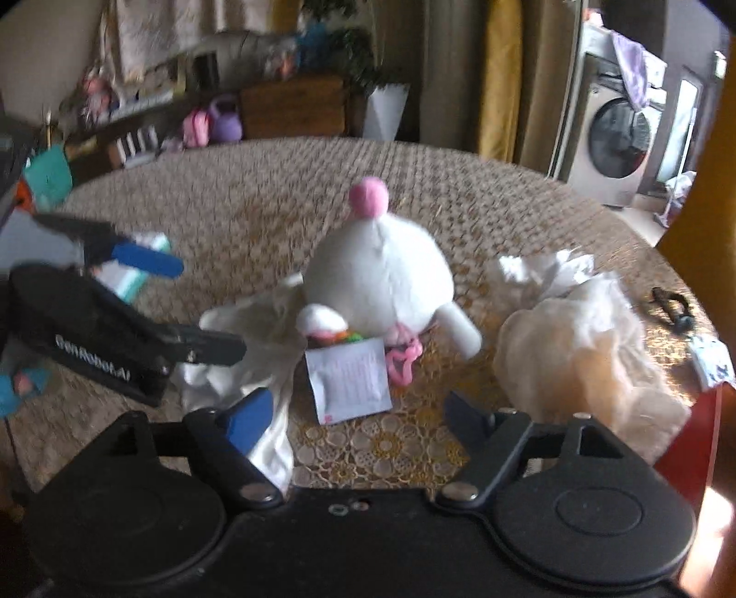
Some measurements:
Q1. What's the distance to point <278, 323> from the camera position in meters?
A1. I'd say 0.26 m.

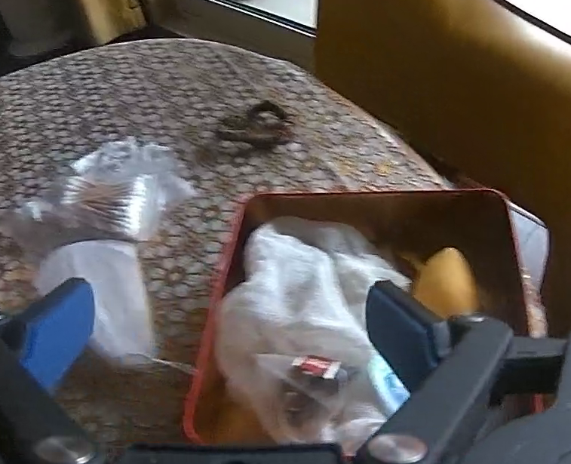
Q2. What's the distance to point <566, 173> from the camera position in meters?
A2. I'd say 0.61 m.

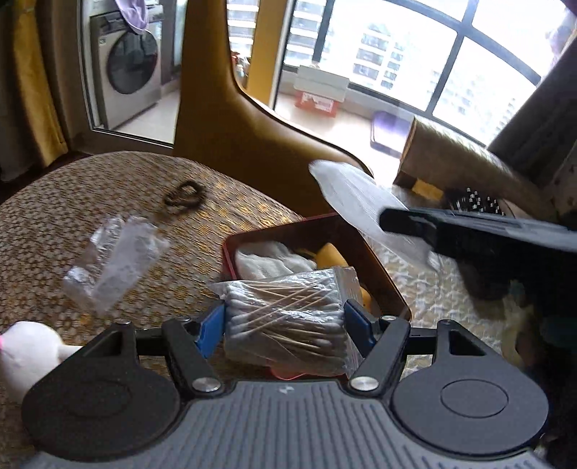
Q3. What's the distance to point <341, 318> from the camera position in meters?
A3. I'd say 0.13 m.

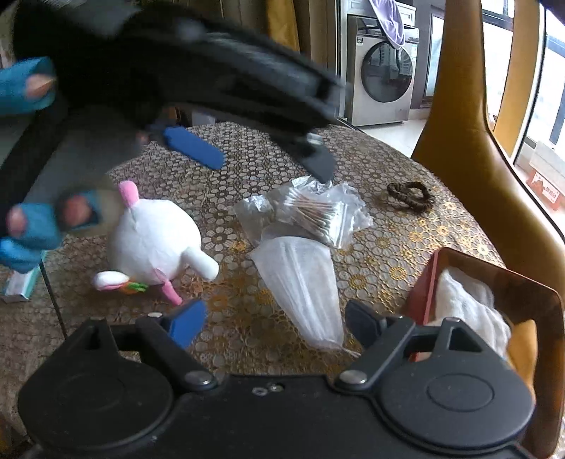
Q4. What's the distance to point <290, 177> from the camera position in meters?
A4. I'd say 0.39 m.

